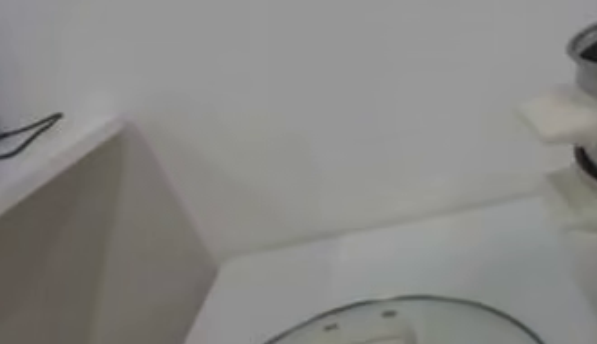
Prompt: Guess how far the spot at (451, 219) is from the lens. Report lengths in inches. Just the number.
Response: 26.7

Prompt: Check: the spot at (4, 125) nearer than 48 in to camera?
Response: Yes

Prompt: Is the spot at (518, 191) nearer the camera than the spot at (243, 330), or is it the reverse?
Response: spot at (243, 330)

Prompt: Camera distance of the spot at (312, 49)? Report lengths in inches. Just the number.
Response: 26.2

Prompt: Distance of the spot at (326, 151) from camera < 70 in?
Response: Yes

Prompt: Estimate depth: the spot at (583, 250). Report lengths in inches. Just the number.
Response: 21.1

